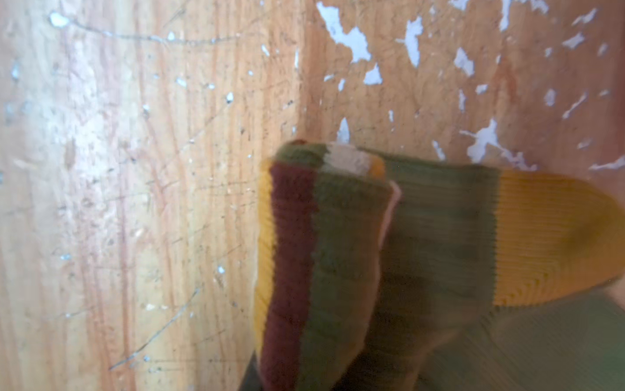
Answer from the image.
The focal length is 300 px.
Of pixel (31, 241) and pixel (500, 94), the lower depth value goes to pixel (31, 241).
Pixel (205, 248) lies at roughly 9.5 centimetres from the camera.
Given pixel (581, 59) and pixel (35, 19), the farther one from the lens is pixel (581, 59).
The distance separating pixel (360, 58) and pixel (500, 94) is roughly 5.9 centimetres.
